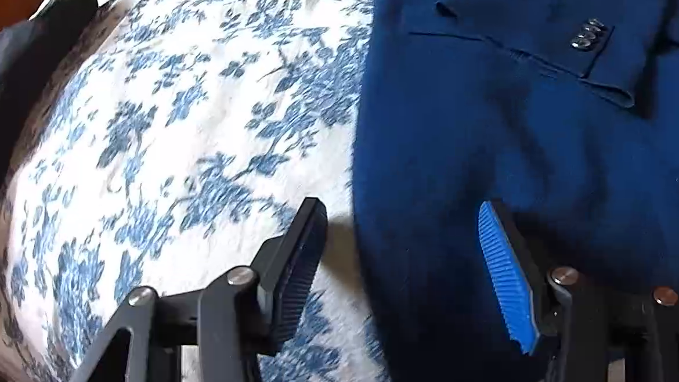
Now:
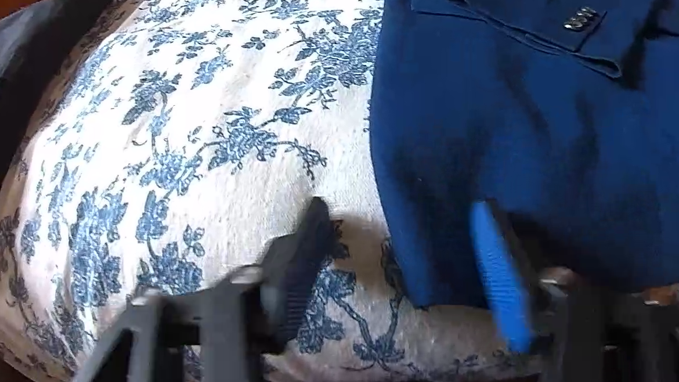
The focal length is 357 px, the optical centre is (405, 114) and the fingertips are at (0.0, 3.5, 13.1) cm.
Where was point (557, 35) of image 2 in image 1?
[564, 58]
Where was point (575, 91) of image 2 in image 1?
[580, 119]
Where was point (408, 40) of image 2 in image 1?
[398, 67]
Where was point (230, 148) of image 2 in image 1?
[202, 206]
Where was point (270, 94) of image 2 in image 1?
[246, 136]
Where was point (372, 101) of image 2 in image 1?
[356, 146]
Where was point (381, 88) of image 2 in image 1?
[366, 128]
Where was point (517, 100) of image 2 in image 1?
[517, 139]
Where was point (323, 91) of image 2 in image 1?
[303, 133]
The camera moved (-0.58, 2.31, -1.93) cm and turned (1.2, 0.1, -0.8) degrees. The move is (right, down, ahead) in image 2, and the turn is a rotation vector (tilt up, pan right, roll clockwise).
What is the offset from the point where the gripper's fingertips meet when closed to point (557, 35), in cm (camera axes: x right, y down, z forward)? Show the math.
Match in image 1: (564, 58)
Lens distortion: noticeable, but triangulation still works here
Without the rotation = (564, 58) rotated by (-1.2, -0.1, 0.8) degrees = (563, 68)
Shift in y = 68 - 35 = 33 px
Pixels from centre = 68 - 114 = -46 px
Depth = (focal length * move down - pixels from centre * move ahead) / shift = (357 * 2.31 - (-46) * (-1.93)) / 33 = (824.67 - 88.78) / 33 = 735.89 / 33 = 22.3 cm
Right of the camera ≈ 10.3 cm
Down from the camera ≈ -5.4 cm
Offset = (right, down, depth) - fingertips = (10.3, -5.4, 22.3) - (0.0, 3.5, 13.1) = (10.3, -8.9, 9.2) cm
If I closed now, would that point be between the fingertips? no
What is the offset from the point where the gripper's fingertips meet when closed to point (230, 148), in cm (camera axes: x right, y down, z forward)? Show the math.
Match in image 1: (202, 206)
Lens distortion: too large to triangulate
Depth ≈ 14.4 cm
Right of the camera ≈ -7.7 cm
Down from the camera ≈ 1.5 cm
Offset = (right, down, depth) - fingertips = (-7.7, 1.5, 14.4) - (0.0, 3.5, 13.1) = (-7.7, -2.0, 1.3) cm
If I closed now, would that point be between the fingertips? no
